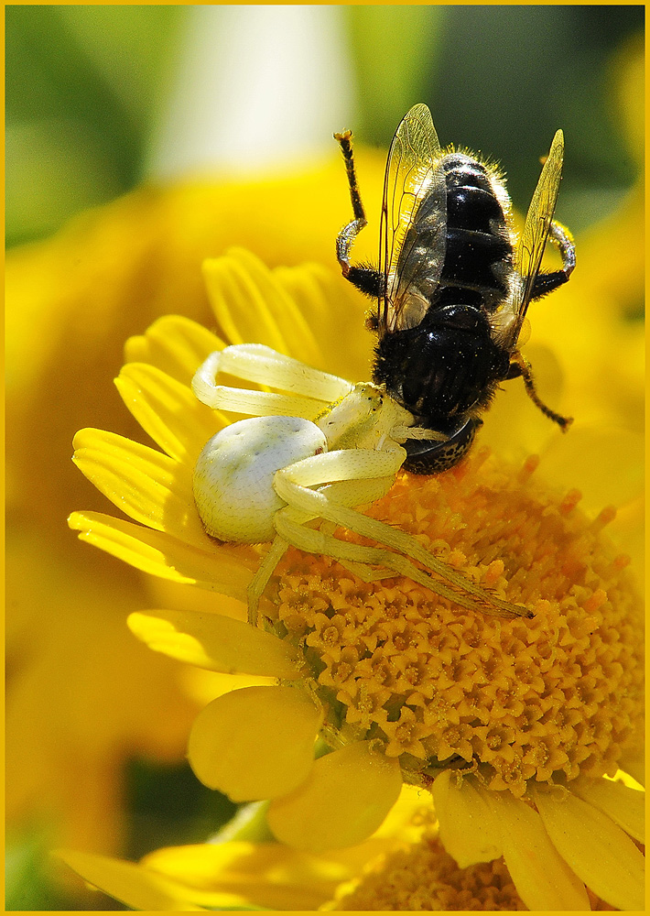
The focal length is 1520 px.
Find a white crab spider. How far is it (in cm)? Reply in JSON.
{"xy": [310, 473], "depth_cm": 4.8}
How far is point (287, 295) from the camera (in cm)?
5.6
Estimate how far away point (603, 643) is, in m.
0.048
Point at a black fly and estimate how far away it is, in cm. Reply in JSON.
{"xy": [452, 283], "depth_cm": 4.7}
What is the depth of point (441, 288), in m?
0.047
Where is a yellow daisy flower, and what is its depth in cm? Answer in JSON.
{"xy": [390, 636], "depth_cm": 4.5}
